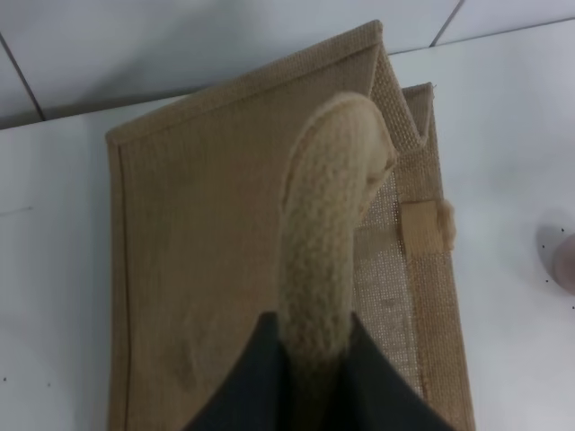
Prompt: depth of point [48, 400]
(A) 204mm
(B) 418mm
Response: B

Prompt: Report the depth value at point [529, 221].
(A) 294mm
(B) 81mm
(C) 559mm
(D) 154mm
Response: C

Prompt: Which is at a greater distance from the camera, point [541, 273] or point [87, 16]?
(A) point [541, 273]
(B) point [87, 16]
Response: A

